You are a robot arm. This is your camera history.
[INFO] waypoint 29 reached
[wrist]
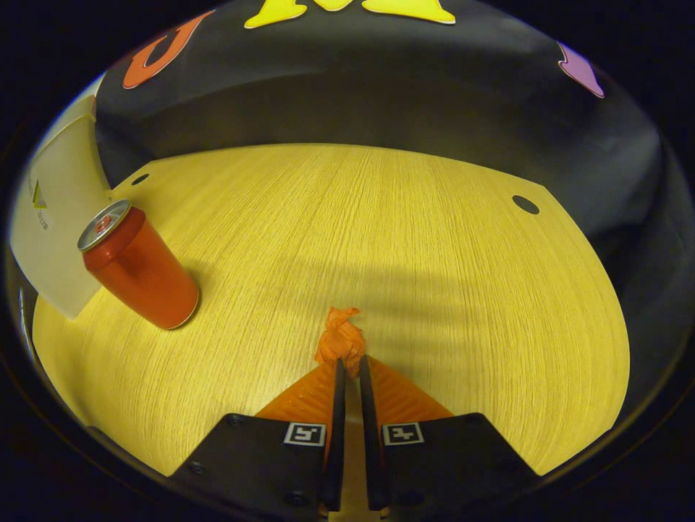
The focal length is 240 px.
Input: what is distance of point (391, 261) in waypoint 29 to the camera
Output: 21.2 cm
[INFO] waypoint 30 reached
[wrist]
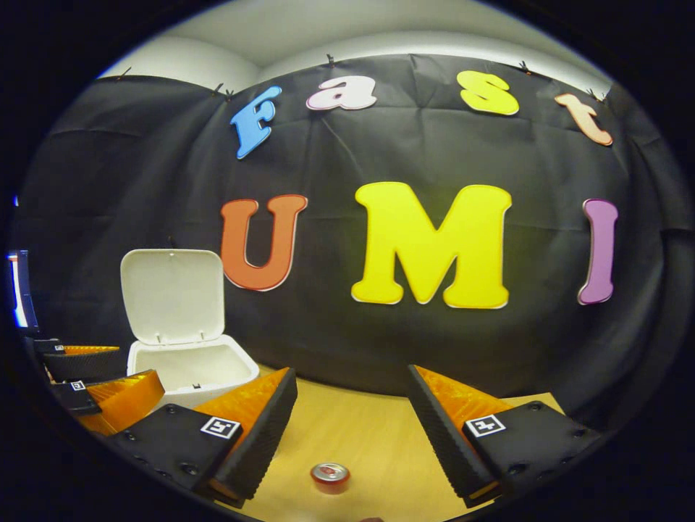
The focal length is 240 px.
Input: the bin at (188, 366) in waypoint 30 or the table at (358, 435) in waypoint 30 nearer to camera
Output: The bin
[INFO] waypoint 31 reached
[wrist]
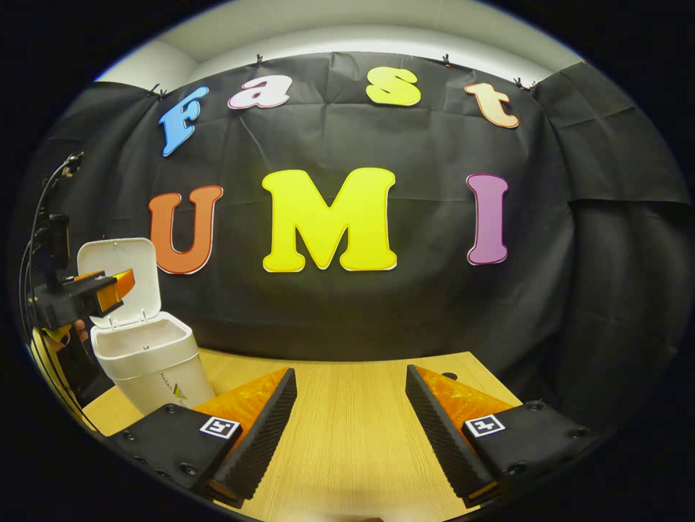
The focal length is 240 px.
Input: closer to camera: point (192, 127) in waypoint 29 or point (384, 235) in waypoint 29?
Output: Point (384, 235) in waypoint 29
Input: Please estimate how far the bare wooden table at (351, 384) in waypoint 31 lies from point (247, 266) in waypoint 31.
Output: 48.2 cm
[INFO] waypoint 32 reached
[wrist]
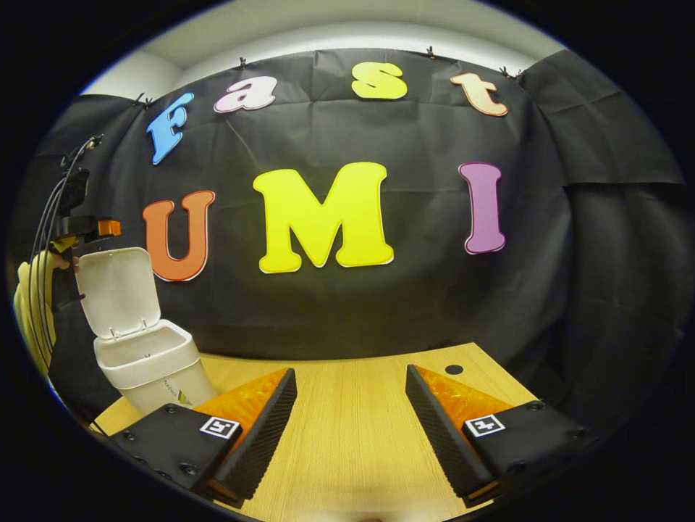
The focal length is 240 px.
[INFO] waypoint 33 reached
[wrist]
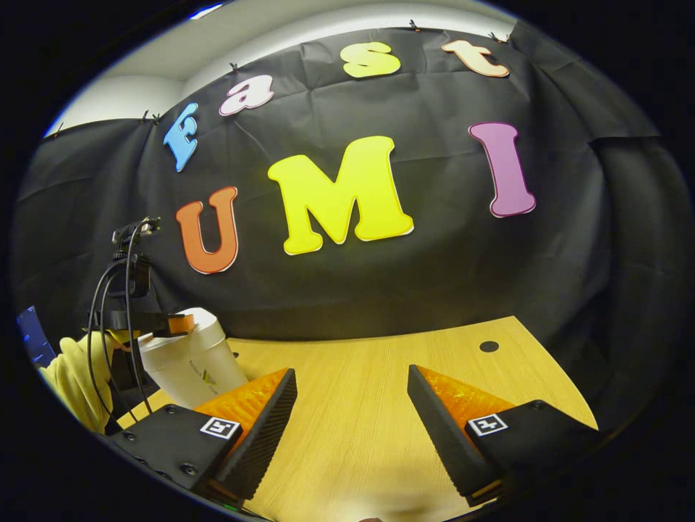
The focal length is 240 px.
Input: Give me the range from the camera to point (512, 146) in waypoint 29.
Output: 32.3 cm
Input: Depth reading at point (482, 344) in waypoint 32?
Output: 67.0 cm
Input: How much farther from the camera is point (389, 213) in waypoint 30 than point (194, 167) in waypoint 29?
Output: 15.0 cm
